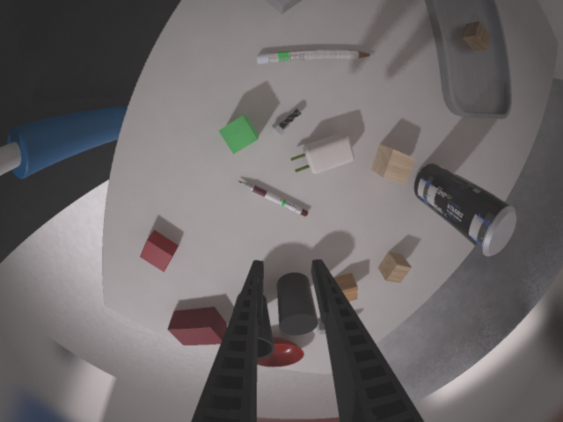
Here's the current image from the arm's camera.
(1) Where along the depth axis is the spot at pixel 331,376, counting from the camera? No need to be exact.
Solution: The camera sees the spot at pixel 331,376 at a depth of 1987 mm.
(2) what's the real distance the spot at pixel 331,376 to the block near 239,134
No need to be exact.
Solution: The real-world distance between the spot at pixel 331,376 and the block near 239,134 is approximately 2728 mm.
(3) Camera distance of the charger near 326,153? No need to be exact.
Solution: Looking through the camera, the charger near 326,153 is about 198 mm away.
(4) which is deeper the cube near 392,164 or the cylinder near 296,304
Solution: Seen from the camera, of the cube near 392,164 and the cylinder near 296,304 the further one is the cylinder.
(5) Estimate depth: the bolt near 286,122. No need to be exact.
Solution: The scene depth at the bolt near 286,122 is 202 mm.
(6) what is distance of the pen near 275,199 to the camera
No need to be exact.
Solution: The pen near 275,199 has a depth from the camera of 239 mm.
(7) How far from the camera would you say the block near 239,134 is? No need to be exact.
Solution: In this image, the depth of the block near 239,134 is roughly 183 mm.
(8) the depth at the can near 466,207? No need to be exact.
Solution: Seen from the camera, the can near 466,207 lies at a depth of 156 mm.
